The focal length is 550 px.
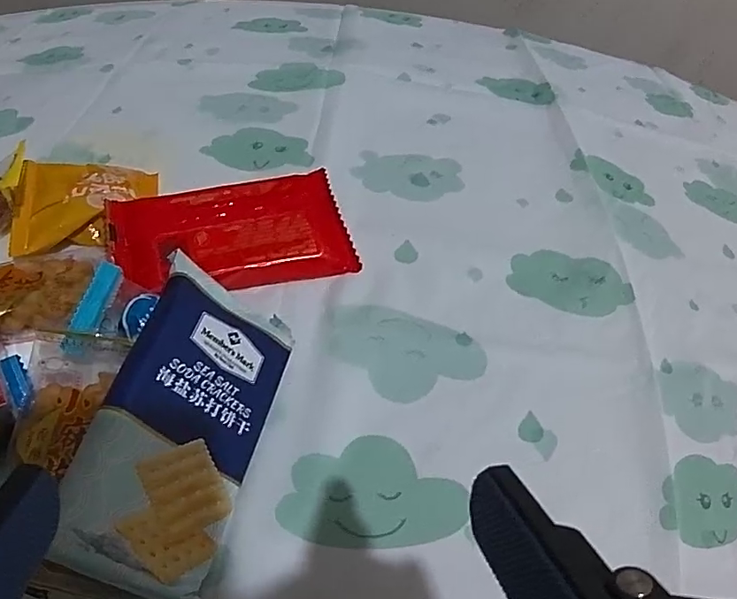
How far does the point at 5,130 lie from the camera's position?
0.316 metres

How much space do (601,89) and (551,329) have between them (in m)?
0.312

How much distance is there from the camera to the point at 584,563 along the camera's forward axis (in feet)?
0.248

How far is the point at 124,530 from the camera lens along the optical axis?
136mm

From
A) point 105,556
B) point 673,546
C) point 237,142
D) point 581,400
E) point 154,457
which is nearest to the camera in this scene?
point 105,556

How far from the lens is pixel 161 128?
0.324 meters

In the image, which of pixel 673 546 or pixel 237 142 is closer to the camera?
pixel 673 546

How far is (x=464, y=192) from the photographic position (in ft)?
1.015

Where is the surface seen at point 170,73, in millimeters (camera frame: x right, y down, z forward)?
(-147, -178, 376)

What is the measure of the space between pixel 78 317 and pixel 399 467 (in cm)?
13.9

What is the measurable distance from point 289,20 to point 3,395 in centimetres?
42.6

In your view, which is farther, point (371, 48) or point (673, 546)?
point (371, 48)

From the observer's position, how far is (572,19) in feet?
3.461

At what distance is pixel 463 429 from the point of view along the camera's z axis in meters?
0.210

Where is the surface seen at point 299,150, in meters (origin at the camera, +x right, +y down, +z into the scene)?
(-0.040, -0.089, 0.317)

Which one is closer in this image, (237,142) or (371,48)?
(237,142)

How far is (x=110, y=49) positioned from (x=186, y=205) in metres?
0.275

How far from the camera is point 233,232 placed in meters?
0.242

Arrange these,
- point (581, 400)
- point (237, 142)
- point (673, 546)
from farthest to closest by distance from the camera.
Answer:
point (237, 142), point (581, 400), point (673, 546)

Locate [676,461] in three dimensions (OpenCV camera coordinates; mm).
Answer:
(142, 70, 210)

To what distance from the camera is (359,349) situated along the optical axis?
0.751 ft

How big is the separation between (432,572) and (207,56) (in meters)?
0.402

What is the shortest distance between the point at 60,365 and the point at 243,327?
73 mm
